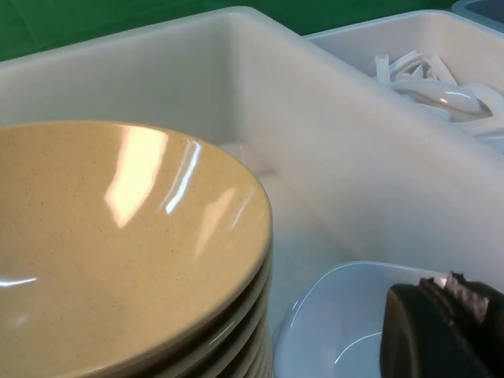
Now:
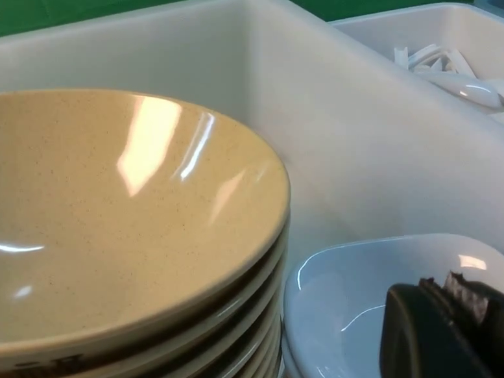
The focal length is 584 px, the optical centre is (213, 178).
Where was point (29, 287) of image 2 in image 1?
[23, 319]
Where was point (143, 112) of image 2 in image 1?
[130, 142]
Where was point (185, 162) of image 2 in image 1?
[173, 189]
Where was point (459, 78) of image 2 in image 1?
[439, 85]
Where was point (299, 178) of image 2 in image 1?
[287, 191]
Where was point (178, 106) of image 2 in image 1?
[164, 135]
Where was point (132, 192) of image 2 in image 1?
[121, 221]
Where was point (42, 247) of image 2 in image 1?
[35, 278]
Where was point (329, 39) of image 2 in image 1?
[309, 56]
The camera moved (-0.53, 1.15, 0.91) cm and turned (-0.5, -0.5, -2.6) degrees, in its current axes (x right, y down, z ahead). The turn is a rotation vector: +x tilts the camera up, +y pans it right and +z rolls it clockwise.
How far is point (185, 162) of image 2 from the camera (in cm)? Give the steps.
Same point in image 1: (173, 189)
Lens distortion: small
Corrected for the turn = (173, 189) rotated by (0.5, 0.5, 2.6) degrees = (178, 182)
Shift in y = 182 − 162 = 20 px
Pixels from centre = 182 − 178 = 4 px
Depth = (focal length × move down − pixels from centre × move ahead) / shift = (584 × 1.15 − 4 × 0.91) / 20 = (671.6 − 3.64) / 20 = 667.96 / 20 = 33.4 cm
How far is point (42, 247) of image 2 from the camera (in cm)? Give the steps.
Same point in image 1: (35, 278)
Lens distortion: small
Corrected for the turn = (35, 278) rotated by (0.5, 0.5, 2.6) degrees = (37, 264)
Shift in y = 264 − 247 = 17 px
Pixels from centre = 264 − 178 = 86 px
Depth = (focal length × move down − pixels from centre × move ahead) / shift = (584 × 1.15 − 86 × 0.91) / 17 = (671.6 − 78.26) / 17 = 593.34 / 17 = 34.9 cm
